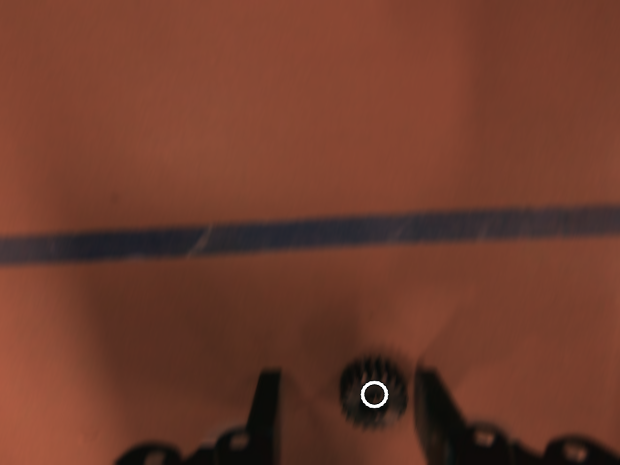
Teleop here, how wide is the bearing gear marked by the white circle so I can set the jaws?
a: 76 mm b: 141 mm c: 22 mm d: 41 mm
c
